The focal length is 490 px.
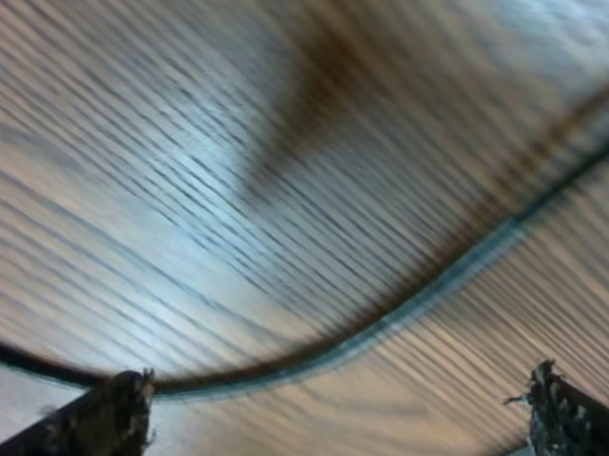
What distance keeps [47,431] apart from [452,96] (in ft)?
0.28

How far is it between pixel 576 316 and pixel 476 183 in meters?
0.05

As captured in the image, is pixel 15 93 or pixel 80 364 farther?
pixel 80 364

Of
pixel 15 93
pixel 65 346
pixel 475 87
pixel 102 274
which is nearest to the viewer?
pixel 475 87

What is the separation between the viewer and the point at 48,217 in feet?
0.42

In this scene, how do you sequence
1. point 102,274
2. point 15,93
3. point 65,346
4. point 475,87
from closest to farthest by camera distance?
point 475,87 → point 15,93 → point 102,274 → point 65,346

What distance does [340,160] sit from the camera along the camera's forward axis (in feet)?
0.34

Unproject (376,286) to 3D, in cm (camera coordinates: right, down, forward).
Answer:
(1.8, 1.5, 12.2)

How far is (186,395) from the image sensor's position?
16.4cm

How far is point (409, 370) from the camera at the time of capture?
0.14 metres

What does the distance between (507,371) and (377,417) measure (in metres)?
0.04

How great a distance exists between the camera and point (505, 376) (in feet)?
0.43

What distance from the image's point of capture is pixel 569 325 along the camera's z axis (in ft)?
0.38

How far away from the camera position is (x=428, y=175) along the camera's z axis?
102 mm

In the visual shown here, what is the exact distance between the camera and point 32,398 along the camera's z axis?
0.18m

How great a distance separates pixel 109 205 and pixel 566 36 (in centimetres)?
10.6

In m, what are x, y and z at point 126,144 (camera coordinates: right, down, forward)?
(-0.040, -0.019, 0.112)

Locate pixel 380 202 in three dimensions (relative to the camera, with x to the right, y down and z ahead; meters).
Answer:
(0.017, -0.006, 0.108)

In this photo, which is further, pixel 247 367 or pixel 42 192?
pixel 247 367

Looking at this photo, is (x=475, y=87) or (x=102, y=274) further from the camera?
(x=102, y=274)

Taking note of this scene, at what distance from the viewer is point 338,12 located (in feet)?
0.28

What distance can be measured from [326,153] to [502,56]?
0.04m
